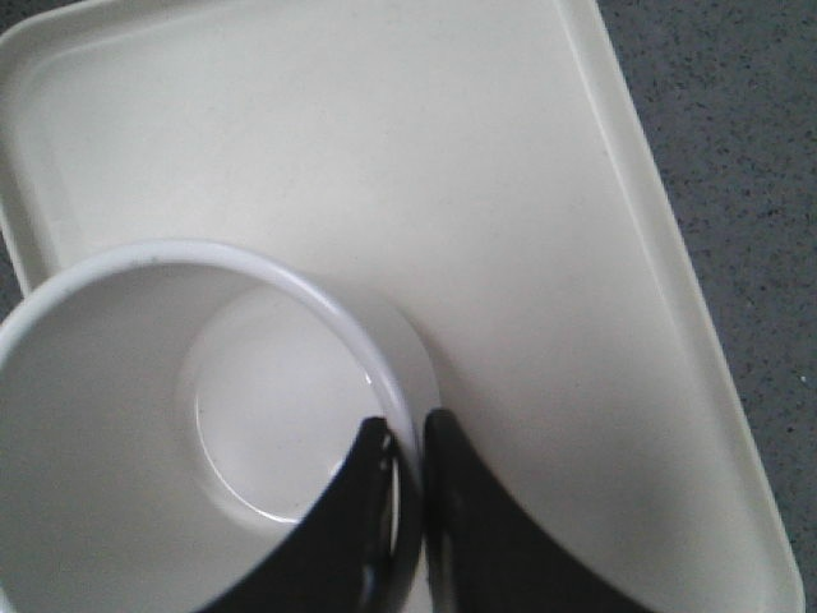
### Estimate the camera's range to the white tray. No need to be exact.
23 cm

